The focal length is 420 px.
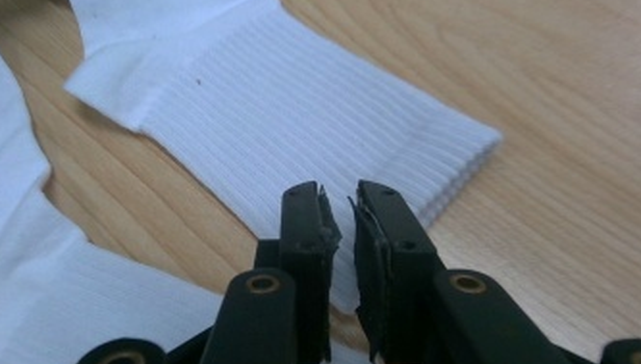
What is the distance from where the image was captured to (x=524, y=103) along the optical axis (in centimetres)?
14.1

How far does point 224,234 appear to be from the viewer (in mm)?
133

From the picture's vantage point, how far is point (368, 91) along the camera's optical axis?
13.9 centimetres

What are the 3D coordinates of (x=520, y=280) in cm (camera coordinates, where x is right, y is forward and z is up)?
(5.5, 11.7, -2.7)

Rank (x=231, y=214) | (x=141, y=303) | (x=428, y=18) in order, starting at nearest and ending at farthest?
(x=141, y=303) < (x=231, y=214) < (x=428, y=18)

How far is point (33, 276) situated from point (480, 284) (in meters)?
0.135

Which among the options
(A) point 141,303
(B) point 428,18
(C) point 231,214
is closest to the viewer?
(A) point 141,303

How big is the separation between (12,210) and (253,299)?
0.125 m

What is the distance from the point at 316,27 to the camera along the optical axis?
16.6 centimetres

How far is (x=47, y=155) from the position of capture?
0.510ft

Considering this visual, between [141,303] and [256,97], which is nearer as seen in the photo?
[141,303]

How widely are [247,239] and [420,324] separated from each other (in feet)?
0.222

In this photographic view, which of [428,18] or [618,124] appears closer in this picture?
[618,124]

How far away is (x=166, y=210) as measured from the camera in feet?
0.456

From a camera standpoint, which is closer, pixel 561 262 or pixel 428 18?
pixel 561 262

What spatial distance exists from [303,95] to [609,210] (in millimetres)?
98

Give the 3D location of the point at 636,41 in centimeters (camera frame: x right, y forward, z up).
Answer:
(10.6, 14.5, 4.7)

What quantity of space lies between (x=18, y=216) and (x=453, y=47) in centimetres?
16.6

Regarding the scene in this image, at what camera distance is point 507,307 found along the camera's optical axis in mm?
65

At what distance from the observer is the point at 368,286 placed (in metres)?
0.084

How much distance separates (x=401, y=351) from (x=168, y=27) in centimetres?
15.2

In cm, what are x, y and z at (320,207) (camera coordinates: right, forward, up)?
(0.0, 9.3, -0.6)

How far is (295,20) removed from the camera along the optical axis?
6.59 inches
